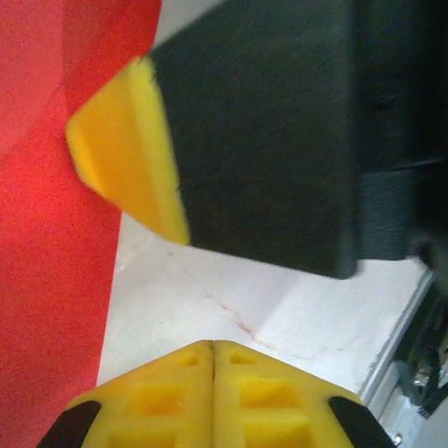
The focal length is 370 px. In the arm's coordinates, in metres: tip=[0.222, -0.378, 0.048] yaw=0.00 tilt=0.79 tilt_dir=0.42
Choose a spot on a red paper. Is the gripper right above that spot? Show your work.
Red paper: at (3, 261)
Where the gripper would land: (149, 323)
Offset right in the picture ~ -0.040 m
Offset up in the picture ~ 0.028 m
Picture right, in the arm's axes = (cos(yaw), sin(yaw)) = (cos(0.00), sin(0.00)) = (1.000, 0.000)
Picture up, in the arm's axes = (-sin(yaw), cos(yaw)) = (0.000, 1.000)
Move = offset right * picture right + offset up * picture up = -0.040 * (1.000, 0.000) + 0.028 * (0.000, 1.000) = (-0.040, 0.028) m
New position = tip + move = (0.222, -0.378) + (-0.040, 0.028) = (0.182, -0.350) m
Distance to move = sqrt((-0.040)**2 + 0.028**2) = 0.049 m
Lined up (within 0.02 m)? 0.049 >= 0.02, so no
